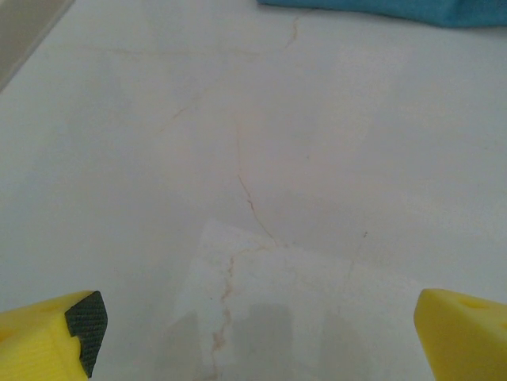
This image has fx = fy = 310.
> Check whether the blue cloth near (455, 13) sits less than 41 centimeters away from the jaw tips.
yes
